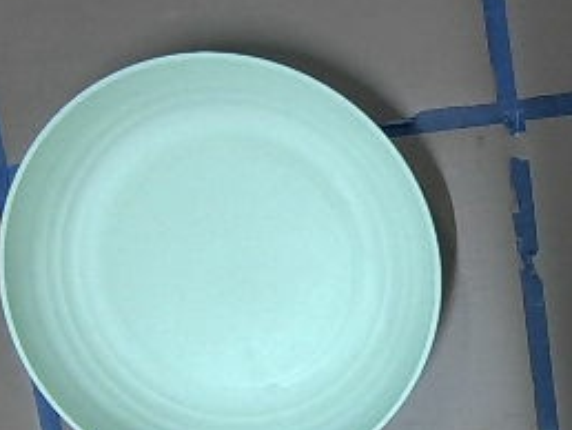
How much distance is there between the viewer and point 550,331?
0.47m

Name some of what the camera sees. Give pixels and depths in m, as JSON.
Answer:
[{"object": "pale green plate", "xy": [218, 300], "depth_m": 0.495}]

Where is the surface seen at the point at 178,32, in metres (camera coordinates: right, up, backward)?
(-0.047, 0.083, -0.490)

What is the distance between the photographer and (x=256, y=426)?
1.625 ft

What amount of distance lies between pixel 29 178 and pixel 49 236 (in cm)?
3.0

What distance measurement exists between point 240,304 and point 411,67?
136 millimetres

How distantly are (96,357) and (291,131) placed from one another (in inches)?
5.60

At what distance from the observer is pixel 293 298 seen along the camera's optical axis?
0.49 metres

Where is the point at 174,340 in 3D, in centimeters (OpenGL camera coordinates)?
(-5.2, -6.0, -50.1)

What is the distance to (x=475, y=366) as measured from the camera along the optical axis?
0.48m

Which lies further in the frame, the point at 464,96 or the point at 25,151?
the point at 25,151

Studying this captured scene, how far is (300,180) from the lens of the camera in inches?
18.92

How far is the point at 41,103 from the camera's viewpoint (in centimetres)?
50.5

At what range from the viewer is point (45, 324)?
0.50 metres

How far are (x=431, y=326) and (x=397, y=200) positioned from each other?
0.06 meters

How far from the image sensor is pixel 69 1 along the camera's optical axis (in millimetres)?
497

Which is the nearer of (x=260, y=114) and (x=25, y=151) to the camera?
(x=260, y=114)
